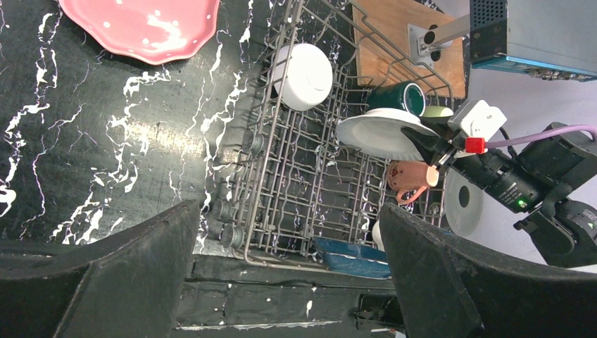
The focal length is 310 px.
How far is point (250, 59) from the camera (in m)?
0.49
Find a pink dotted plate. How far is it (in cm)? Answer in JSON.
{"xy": [154, 31], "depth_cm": 39.7}
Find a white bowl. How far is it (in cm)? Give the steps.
Location: (310, 77)
Edges: (303, 44), (303, 110)
Apparent span = 110 - 44 = 66 px
Actual span: about 10.3 cm
Depth = focal length * actual span / apparent span = 310 * 10.3 / 66 = 48.4 cm
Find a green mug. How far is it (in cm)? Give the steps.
Location: (400, 96)
Edges: (371, 93), (424, 100)
Apparent span = sqrt((424 - 371)^2 + (100 - 93)^2) = 53 px
Actual span: about 10.5 cm
Depth = focal length * actual span / apparent span = 310 * 10.5 / 53 = 61.4 cm
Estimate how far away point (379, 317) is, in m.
0.65
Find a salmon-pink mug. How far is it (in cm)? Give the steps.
Location: (411, 175)
Edges: (387, 182), (436, 183)
Apparent span = sqrt((436 - 387)^2 + (183 - 182)^2) = 49 px
Actual span: about 9.8 cm
Depth = focal length * actual span / apparent span = 310 * 9.8 / 49 = 62.0 cm
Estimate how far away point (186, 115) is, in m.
0.43
